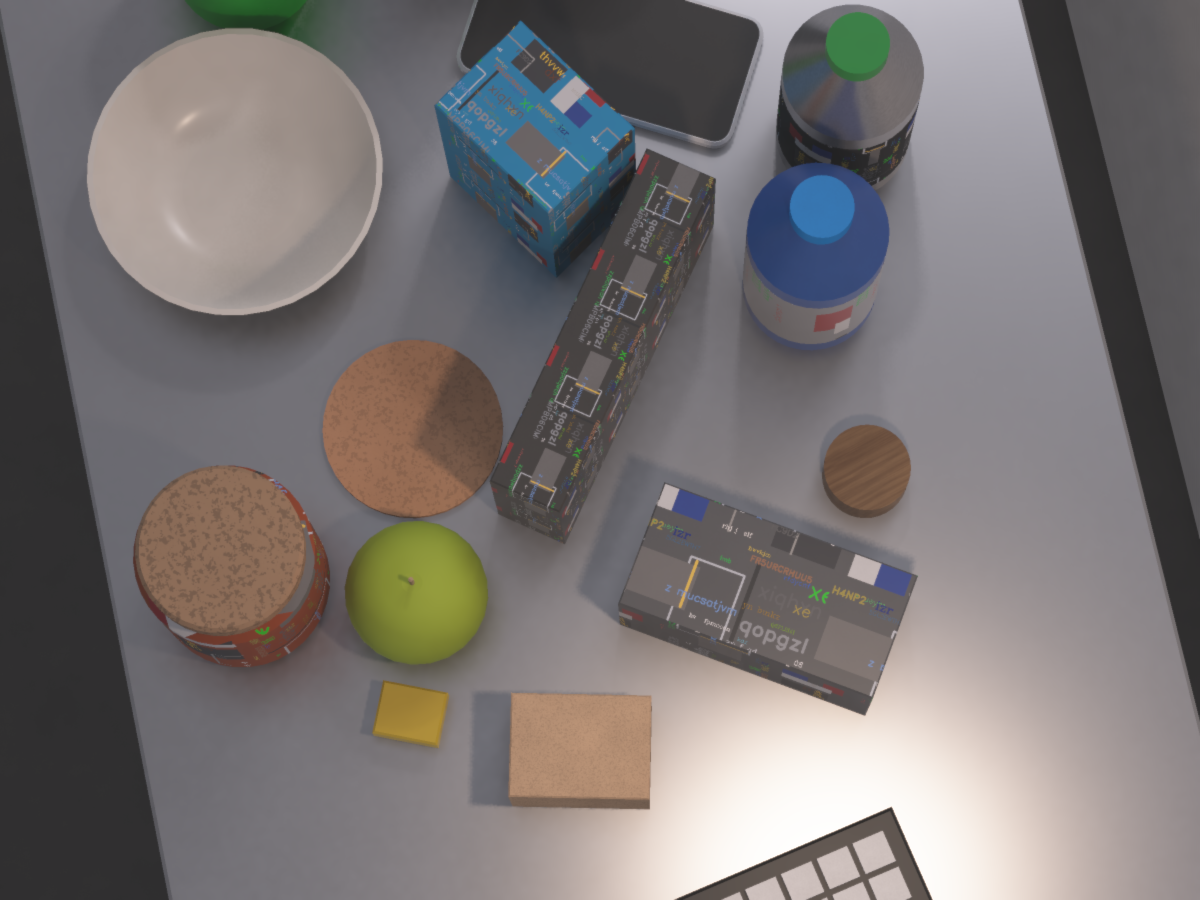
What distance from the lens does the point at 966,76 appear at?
1916mm

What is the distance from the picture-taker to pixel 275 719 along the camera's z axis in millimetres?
1861

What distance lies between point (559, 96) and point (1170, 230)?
0.869 meters

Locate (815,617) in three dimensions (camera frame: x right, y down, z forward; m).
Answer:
(0.103, 0.080, 1.792)

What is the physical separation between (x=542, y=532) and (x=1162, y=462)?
3.077ft

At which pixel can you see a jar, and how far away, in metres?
(231,565), 1.766 metres

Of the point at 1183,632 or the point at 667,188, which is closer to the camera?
the point at 667,188

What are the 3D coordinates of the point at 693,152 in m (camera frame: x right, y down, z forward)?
(0.048, -0.152, 1.911)

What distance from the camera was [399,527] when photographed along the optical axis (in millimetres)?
1828

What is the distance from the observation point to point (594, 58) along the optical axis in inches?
75.31

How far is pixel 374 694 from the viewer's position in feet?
6.111

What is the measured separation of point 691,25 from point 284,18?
20.9 centimetres

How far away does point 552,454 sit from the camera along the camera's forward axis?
5.861ft

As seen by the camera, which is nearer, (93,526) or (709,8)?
(709,8)

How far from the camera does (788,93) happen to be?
1800mm

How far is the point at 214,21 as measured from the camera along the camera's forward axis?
6.302 feet

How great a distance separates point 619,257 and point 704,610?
0.175 m

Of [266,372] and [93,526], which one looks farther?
[93,526]
